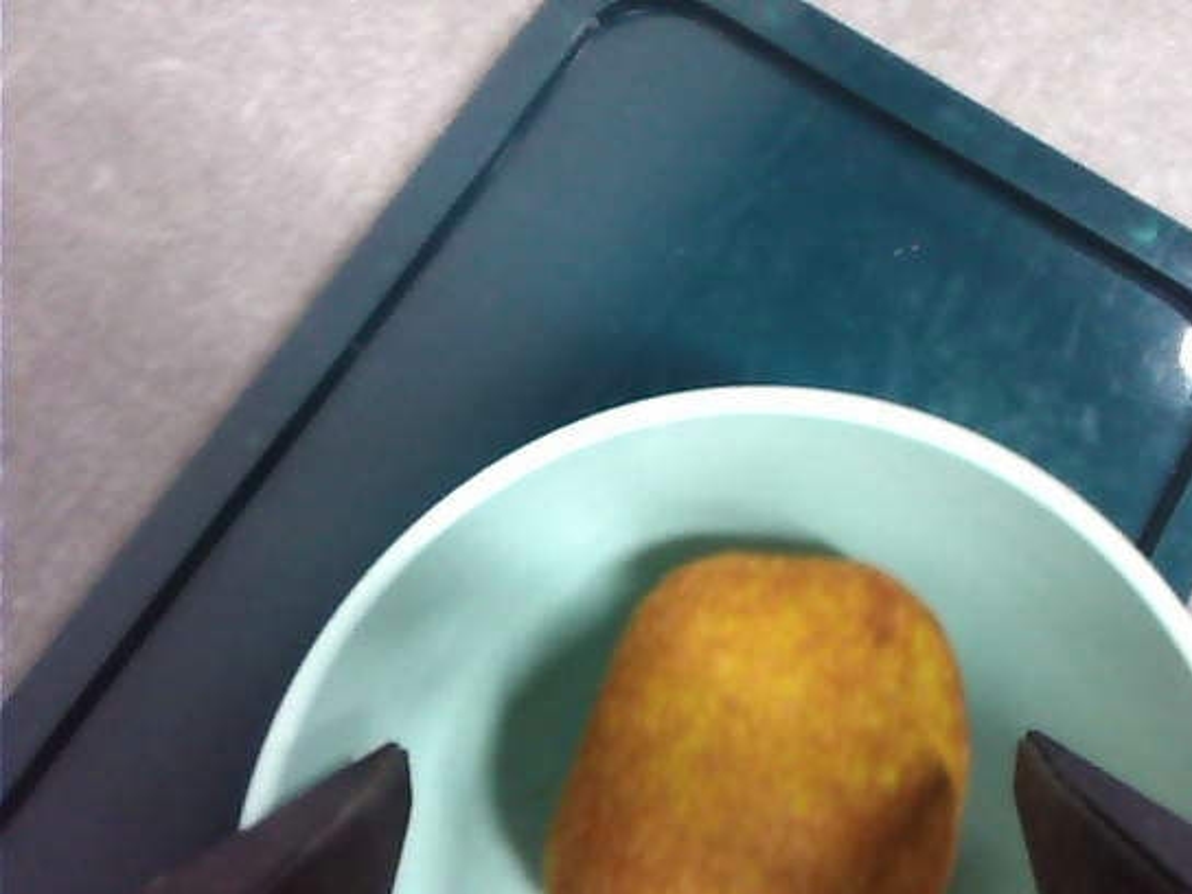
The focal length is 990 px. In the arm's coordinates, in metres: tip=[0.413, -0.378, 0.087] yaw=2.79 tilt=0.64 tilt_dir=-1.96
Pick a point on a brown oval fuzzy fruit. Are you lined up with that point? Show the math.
Brown oval fuzzy fruit: pixel (761, 796)
Spot straight below the gripper: (725, 767)
Gap right in the picture: about 0.005 m
Gap up in the picture: about -0.004 m
Picture right, in the arm's axes = (cos(yaw), sin(yaw)) = (cos(2.79), sin(2.79)) = (-0.939, 0.344)
Picture up, in the arm's axes = (-sin(yaw), cos(yaw)) = (-0.344, -0.939)
Move = gap right * picture right + gap up * picture up = 0.005 * (-0.939, 0.344) + (-0.004) * (-0.344, -0.939) = (-0.003, 0.005) m
Target = tip + move = (0.413, -0.378) + (-0.003, 0.005) = (0.410, -0.373) m
Length of the move = sqrt((-0.003)^2 + 0.005^2) = 0.006 m
Lined up (within 0.02 m)? 0.006 < 0.02, so yes
